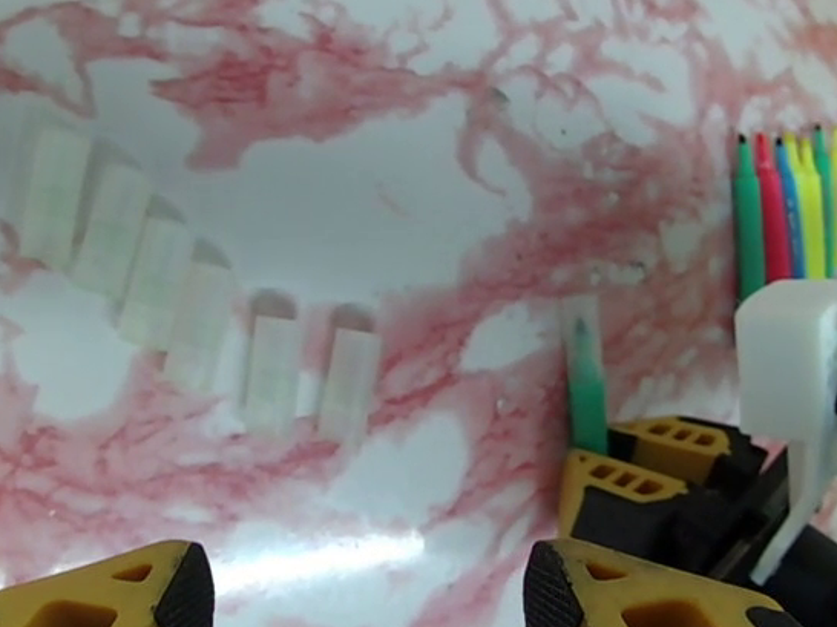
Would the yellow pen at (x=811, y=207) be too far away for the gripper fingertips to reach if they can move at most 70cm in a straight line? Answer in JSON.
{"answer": false}
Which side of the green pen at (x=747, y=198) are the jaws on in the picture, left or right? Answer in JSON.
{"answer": "left"}
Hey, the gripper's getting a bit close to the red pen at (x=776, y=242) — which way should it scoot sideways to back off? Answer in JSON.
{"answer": "left"}
